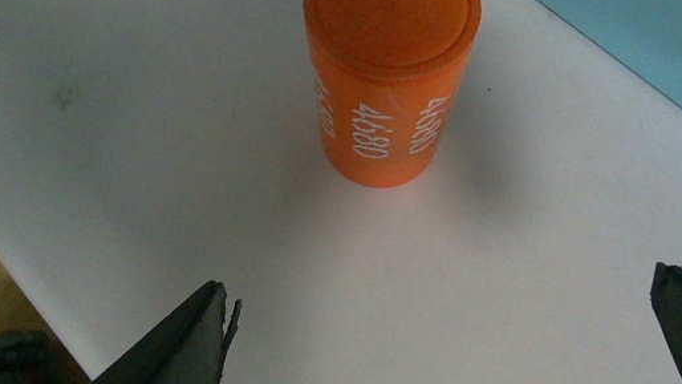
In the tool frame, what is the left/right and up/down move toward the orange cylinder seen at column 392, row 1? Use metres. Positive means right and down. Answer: (-0.004, -0.038)
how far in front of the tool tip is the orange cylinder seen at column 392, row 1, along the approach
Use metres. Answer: 0.064
